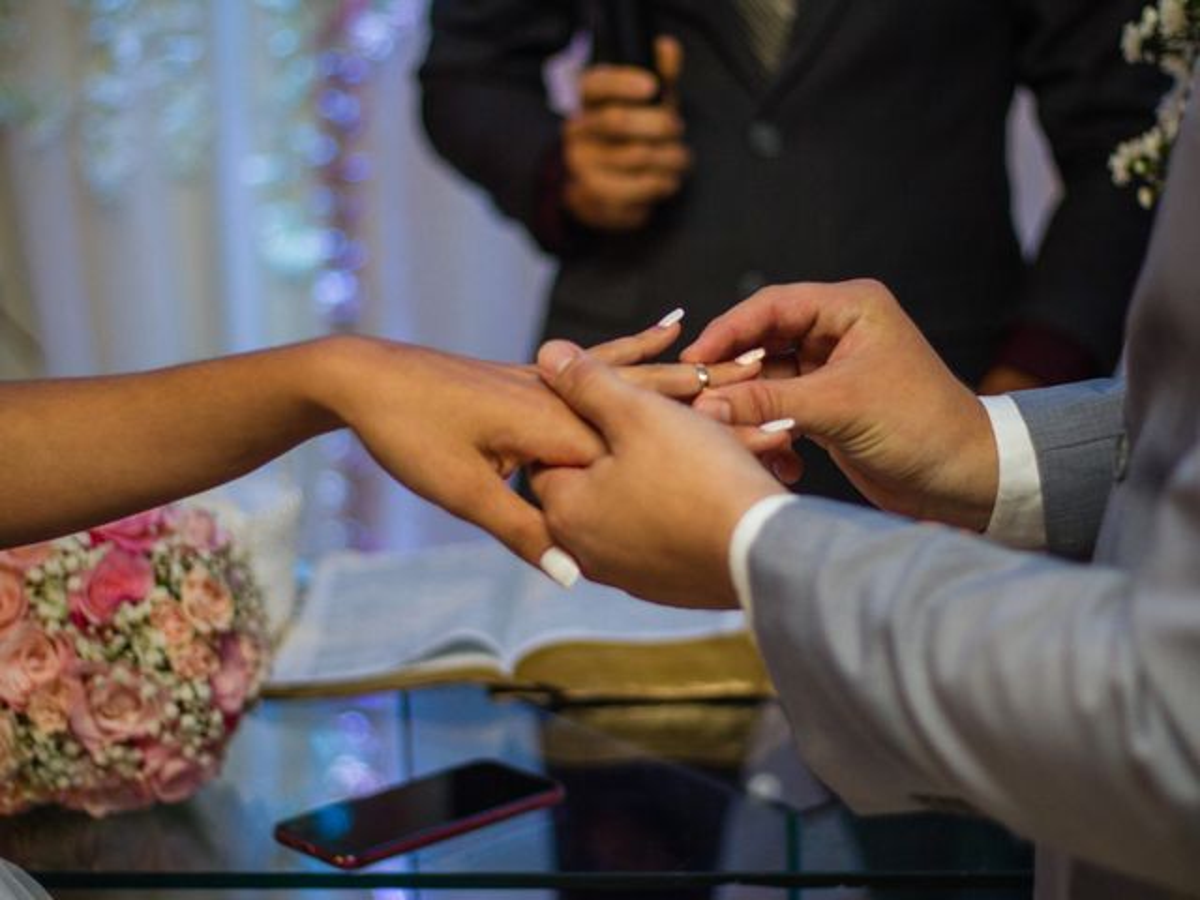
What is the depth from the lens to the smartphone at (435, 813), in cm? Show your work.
Edge pixels: (294, 851), (544, 775)
Physical size across the line of sight ≈ 15.1 cm
Size in the image = √((544 - 294)² + (851 - 775)²) = 261 px
Focal length ≈ 2480 px
Distance = focal length × physical size / size in the image = 2480 × 15.1 / 261 = 143.5 cm
